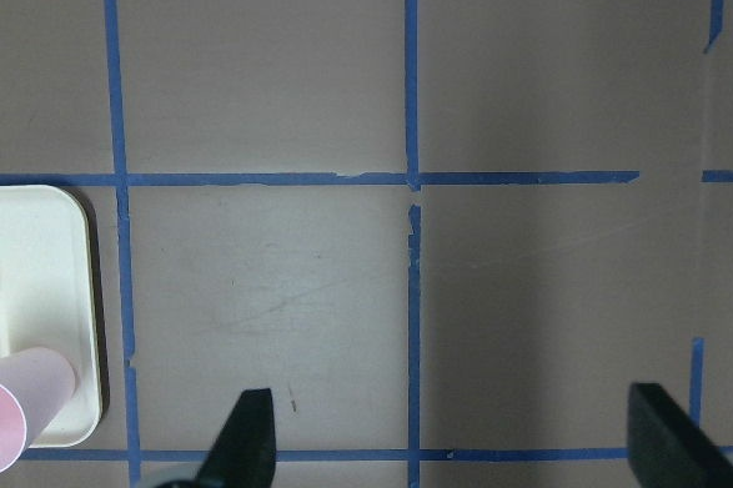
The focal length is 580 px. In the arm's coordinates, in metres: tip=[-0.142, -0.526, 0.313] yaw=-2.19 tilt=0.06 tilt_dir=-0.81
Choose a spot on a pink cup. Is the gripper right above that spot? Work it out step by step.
Pink cup: at (38, 378)
Where the gripper would land: (417, 238)
Offset right in the picture: about -0.291 m
Offset up in the picture: about -0.096 m
Picture right, in the arm's axes = (cos(yaw), sin(yaw)) = (cos(-2.19), sin(-2.19)) = (-0.580, -0.814)
Picture up, in the arm's axes = (-sin(yaw), cos(yaw)) = (0.814, -0.580)
Move = offset right * picture right + offset up * picture up = -0.291 * (-0.580, -0.814) + (-0.096) * (0.814, -0.580) = (0.091, 0.293) m
Goal = tip + move = (-0.142, -0.526) + (0.091, 0.293) = (-0.051, -0.233) m
Length of the move = sqrt(0.091^2 + 0.293^2) = 0.307 m
Lined up (within 0.02 m)? 0.307 >= 0.02, so no
